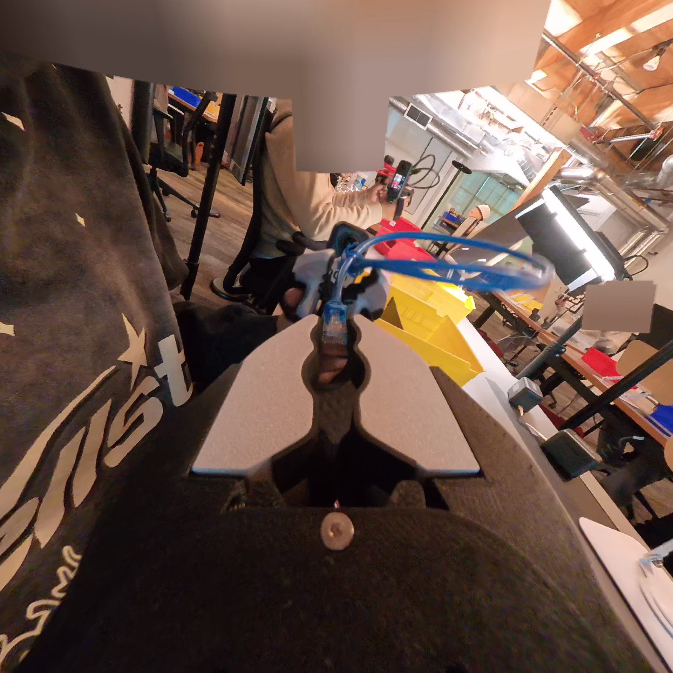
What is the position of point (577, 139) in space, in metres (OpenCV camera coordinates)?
(3.367, -2.754, 3.950)

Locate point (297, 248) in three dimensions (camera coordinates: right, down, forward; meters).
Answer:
(-0.137, -0.305, 0.978)

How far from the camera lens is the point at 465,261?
3.922 ft

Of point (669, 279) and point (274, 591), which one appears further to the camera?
point (669, 279)

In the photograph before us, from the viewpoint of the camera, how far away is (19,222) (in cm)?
14.5

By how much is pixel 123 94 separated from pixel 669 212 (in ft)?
22.97

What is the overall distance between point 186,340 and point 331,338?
26.6 cm

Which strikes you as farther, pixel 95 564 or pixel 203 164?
pixel 203 164

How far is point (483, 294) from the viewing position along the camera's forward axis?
307.8 centimetres

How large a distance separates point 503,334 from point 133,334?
4.29 metres

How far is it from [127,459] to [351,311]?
212mm

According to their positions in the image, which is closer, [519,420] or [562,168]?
[519,420]

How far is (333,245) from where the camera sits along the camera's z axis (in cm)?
31.3

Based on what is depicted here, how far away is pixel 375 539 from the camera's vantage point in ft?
0.16

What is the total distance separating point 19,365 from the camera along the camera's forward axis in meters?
0.14

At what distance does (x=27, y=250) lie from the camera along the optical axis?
147mm

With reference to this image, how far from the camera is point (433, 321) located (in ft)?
2.16

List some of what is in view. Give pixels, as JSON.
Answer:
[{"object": "blue ethernet cord", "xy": [451, 269]}]
